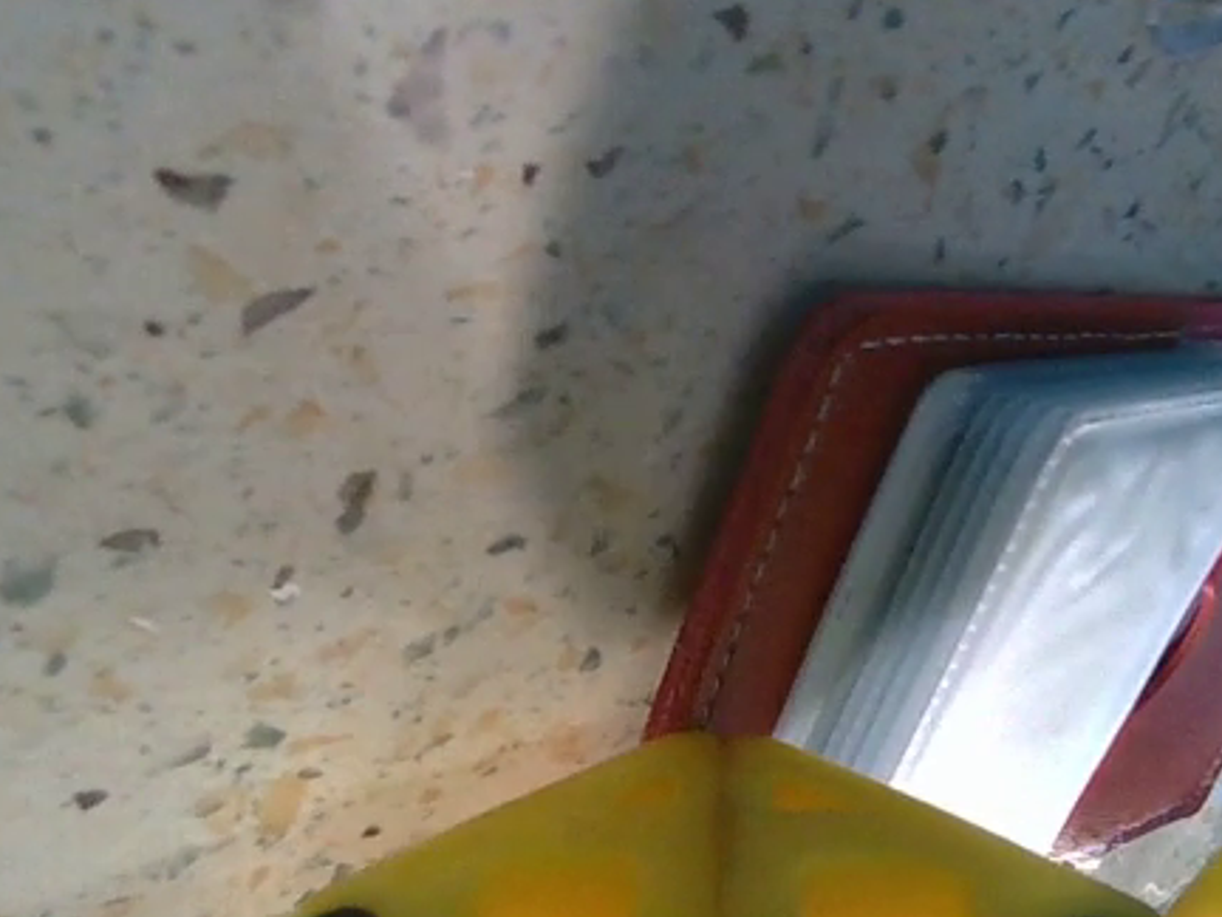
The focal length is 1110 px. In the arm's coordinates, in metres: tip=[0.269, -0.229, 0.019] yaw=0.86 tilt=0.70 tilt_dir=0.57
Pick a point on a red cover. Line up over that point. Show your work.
Red cover: at (864, 358)
Going straight down, the gripper lands at: (657, 727)
Gap right in the picture: about 0.017 m
Gap up in the picture: about 0.036 m
Picture right, in the arm's axes = (cos(yaw), sin(yaw)) = (cos(0.86), sin(0.86)) = (0.652, 0.758)
Picture up, in the arm's axes = (-sin(yaw), cos(yaw)) = (-0.758, 0.652)
Move = gap right * picture right + gap up * picture up = 0.017 * (0.652, 0.758) + 0.036 * (-0.758, 0.652) = (-0.016, 0.036) m
Target = tip + move = (0.269, -0.229) + (-0.016, 0.036) = (0.253, -0.193) m
Length of the move = sqrt((-0.016)^2 + 0.036^2) = 0.039 m
Already lined up (within 0.02 m)? 0.039 >= 0.02, so no
